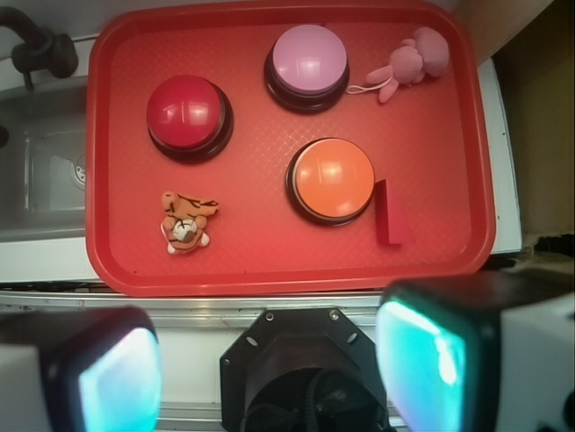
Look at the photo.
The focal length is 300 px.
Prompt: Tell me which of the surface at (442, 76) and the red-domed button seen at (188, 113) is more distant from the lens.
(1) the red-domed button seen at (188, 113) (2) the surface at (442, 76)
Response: 2

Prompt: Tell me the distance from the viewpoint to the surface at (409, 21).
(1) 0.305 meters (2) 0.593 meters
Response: 1

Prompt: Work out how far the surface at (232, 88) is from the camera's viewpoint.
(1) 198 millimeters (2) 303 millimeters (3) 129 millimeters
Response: 2

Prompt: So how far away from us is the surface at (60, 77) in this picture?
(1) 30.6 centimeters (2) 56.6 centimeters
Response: 1

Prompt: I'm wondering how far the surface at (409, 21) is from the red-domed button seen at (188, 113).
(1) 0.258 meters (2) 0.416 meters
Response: 1

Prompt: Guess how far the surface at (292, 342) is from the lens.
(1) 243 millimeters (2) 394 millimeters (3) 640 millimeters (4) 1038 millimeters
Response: 1

